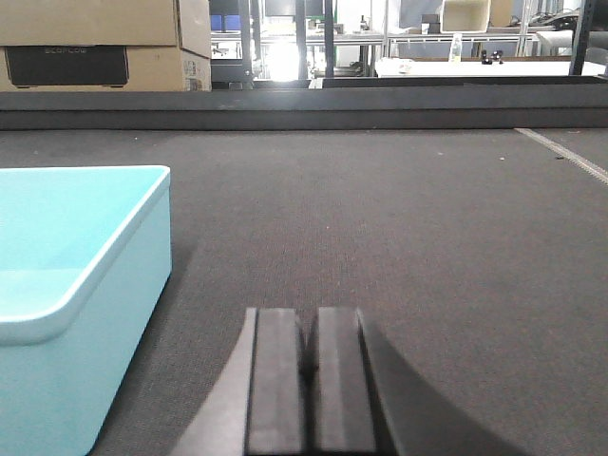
Would the spot at pixel (91, 103) be farther from the viewpoint than the spot at pixel (31, 199)?
Options: No | Yes
Yes
What's the camera depth reading for the spot at pixel (104, 123)?
Options: 38.4 inches | 19.7 inches
38.4 inches
Compare the depth of the spot at pixel (417, 153) and the spot at pixel (431, 428); which is closer to the camera?
Options: the spot at pixel (417, 153) | the spot at pixel (431, 428)
the spot at pixel (431, 428)
